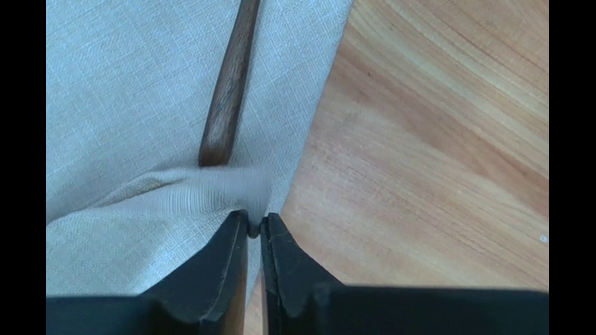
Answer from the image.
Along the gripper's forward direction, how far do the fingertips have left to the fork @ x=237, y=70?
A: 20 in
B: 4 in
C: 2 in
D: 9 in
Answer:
C
